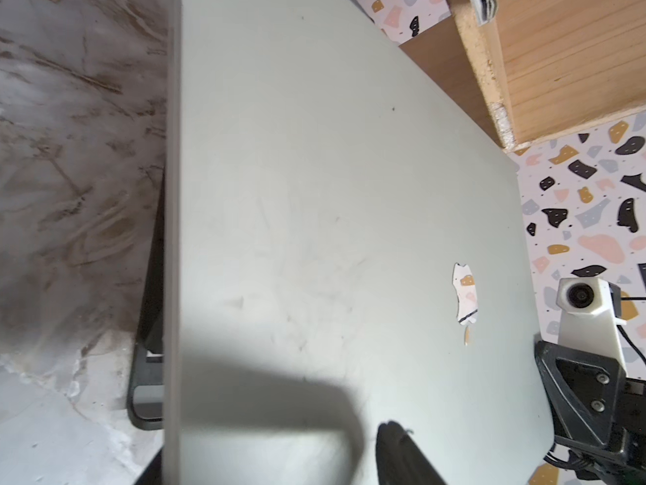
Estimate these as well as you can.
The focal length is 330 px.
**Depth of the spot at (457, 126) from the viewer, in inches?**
8.3 inches

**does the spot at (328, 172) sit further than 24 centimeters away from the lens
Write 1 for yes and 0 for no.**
0

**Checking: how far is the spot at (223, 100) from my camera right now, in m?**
0.079 meters

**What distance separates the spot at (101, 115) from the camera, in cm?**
22.2 centimeters

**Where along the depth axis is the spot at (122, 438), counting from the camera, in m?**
0.199 meters

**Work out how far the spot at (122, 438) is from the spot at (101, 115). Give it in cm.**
20.4 centimeters

